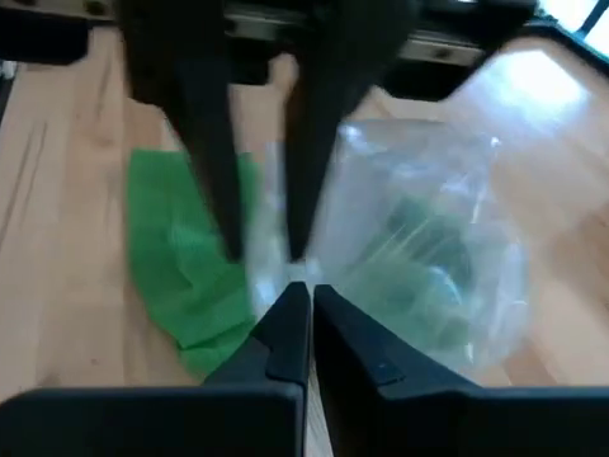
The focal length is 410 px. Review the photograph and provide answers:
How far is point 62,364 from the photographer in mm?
207

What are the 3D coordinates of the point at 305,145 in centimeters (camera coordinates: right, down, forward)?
(0.0, -2.2, 11.0)

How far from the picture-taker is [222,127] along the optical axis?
0.332 feet

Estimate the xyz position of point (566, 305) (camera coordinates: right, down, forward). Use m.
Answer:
(0.183, 0.054, 0.301)

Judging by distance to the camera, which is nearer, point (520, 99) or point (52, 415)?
point (52, 415)

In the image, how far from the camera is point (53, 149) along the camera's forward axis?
31.0cm

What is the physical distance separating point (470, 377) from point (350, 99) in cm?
19.9

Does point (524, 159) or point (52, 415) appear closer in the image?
point (52, 415)

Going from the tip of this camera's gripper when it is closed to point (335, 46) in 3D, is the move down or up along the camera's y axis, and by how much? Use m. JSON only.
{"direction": "up", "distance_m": 0.069}

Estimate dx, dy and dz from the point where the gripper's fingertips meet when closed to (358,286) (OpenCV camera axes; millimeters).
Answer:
(33, 19, 163)

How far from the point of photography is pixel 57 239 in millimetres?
257

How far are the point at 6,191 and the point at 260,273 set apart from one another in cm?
19.3

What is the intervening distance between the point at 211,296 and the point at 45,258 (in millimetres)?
112

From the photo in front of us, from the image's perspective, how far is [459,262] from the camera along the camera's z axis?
0.301 metres

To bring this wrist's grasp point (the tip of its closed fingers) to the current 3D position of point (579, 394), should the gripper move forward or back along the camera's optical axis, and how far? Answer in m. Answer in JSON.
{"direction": "back", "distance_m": 0.072}

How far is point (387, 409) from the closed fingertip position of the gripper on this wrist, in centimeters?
5.6

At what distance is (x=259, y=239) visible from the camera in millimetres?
280

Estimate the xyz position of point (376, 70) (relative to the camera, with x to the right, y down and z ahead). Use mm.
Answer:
(20, -46, 120)

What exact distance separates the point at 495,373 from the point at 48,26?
281 mm

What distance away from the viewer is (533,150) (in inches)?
16.92

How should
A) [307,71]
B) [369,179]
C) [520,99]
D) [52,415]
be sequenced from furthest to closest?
[520,99] → [369,179] → [307,71] → [52,415]

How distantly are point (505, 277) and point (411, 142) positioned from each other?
6.03 inches

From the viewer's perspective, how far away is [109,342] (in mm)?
220

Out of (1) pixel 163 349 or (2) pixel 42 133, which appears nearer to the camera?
(1) pixel 163 349

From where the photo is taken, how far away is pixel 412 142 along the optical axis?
39.6 cm

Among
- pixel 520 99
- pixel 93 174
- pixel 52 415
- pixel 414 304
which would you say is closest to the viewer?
pixel 52 415

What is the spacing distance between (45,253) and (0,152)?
112 mm
